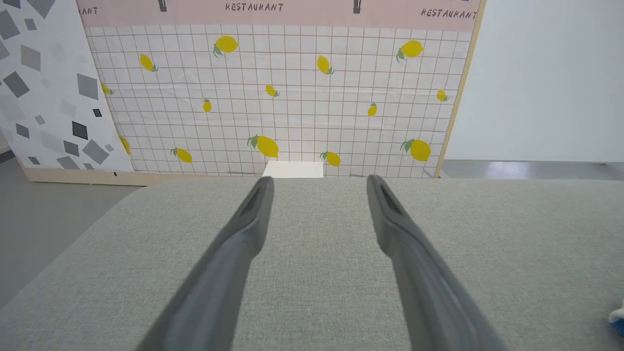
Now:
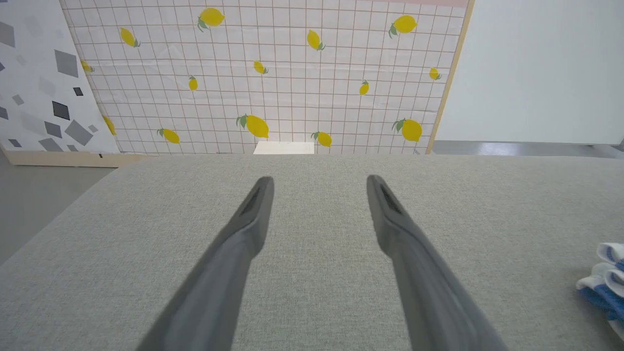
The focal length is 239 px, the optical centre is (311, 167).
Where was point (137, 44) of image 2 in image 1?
[155, 68]
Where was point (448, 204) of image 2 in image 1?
[461, 233]
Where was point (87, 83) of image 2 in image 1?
[106, 105]
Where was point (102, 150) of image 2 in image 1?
[117, 168]
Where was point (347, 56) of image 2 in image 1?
[355, 79]
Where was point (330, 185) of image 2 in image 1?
[342, 213]
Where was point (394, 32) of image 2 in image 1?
[401, 56]
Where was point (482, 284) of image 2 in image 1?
[498, 320]
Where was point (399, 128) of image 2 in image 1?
[407, 148]
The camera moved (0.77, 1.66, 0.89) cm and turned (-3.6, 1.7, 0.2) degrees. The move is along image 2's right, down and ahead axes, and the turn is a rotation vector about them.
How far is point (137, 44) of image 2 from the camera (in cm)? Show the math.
In image 1: (155, 68)
Lens distortion: small
With the camera's turn undone = (155, 68) rotated by (3.6, -1.7, -0.2) degrees = (140, 48)
Parallax in y = 48 − 44 = 4 px, too small to triangulate
Estimated depth ≈ 74.6 cm
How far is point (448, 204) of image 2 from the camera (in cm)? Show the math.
In image 1: (461, 233)
Lens distortion: small
With the camera's turn undone = (461, 233) rotated by (3.6, -1.7, -0.2) degrees = (449, 216)
Parallax in y = 216 − 204 = 12 px
Pixels from centre = 216 − 167 = 49 px
Depth = (focal length × move down − pixels from centre × move ahead) ÷ parallax = (239 × 1.66 − 49 × 0.89) ÷ 12 = (396.74 − 43.61) ÷ 12 = 353.13 ÷ 12 = 29.4 cm
